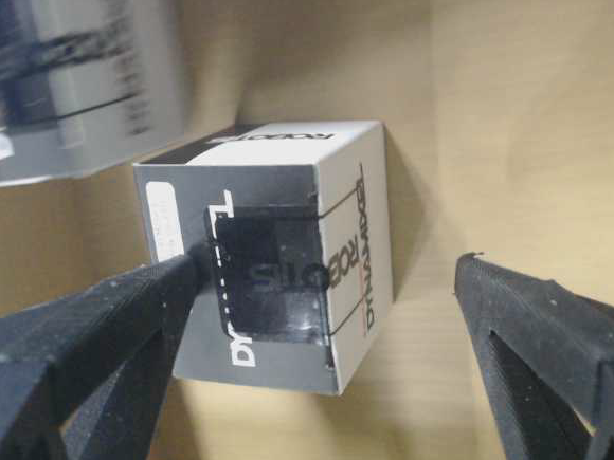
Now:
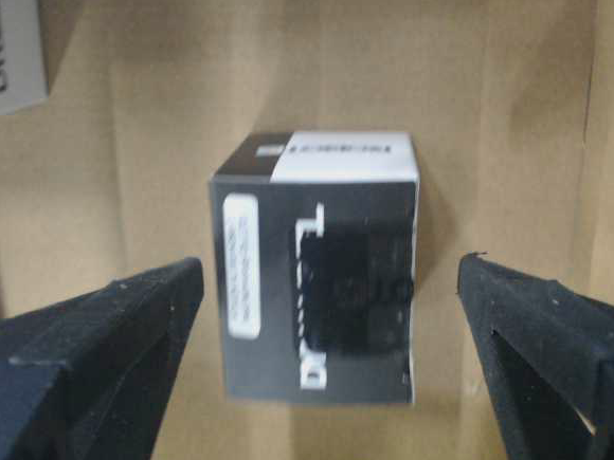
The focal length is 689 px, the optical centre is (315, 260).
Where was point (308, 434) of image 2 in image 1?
[447, 443]
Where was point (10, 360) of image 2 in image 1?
on the gripper
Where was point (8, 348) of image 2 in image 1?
on the gripper
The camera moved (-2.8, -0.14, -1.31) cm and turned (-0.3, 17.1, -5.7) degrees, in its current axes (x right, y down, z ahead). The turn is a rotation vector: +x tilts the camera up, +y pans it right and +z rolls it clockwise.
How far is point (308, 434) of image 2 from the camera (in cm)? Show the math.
In image 1: (447, 443)
Lens distortion: small
Without the rotation = (447, 443) rotated by (0.3, -17.1, 5.7) degrees = (221, 440)
Disparity in x = 221 − 308 = -87 px
Pixels from centre = 221 − 315 = -94 px
Depth = (focal length × move right − pixels from centre × move ahead) ÷ disparity = (689 × (-2.8) − (-94) × (-1.31)) ÷ (-87) = (-1929.2 − 123.14) ÷ (-87) = -2052.34 ÷ (-87) = 23.6 cm
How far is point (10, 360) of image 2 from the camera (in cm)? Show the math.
In image 1: it moves with the camera, so can't triangulate
Depth ≈ 9.0 cm
